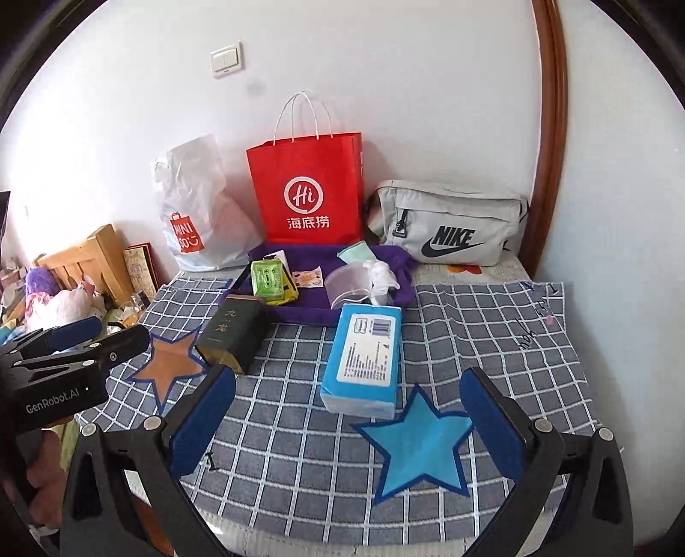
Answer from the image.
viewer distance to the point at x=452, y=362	36.0 centimeters
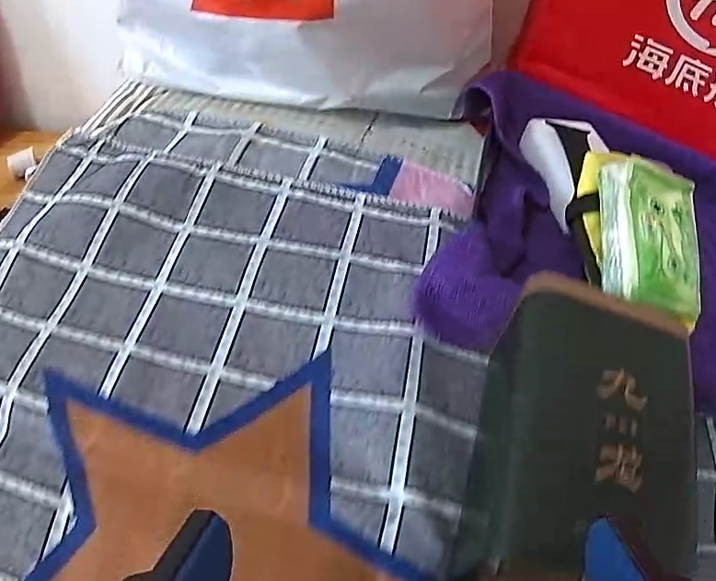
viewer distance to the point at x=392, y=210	31.6 centimeters
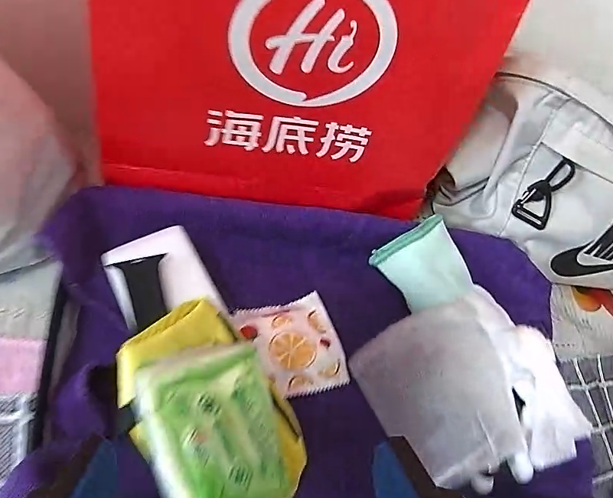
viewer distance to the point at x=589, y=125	30.1 centimeters
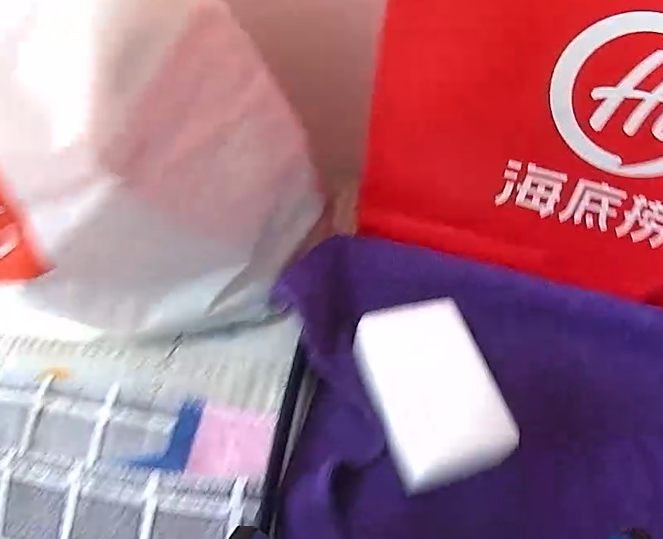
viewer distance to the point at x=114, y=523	19.4 centimeters
